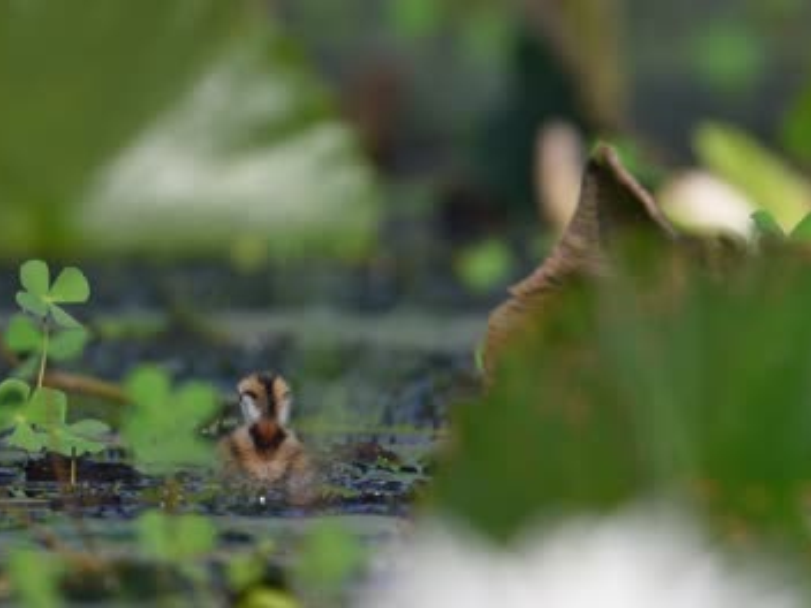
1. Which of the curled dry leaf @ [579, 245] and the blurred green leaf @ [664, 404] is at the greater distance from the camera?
curled dry leaf
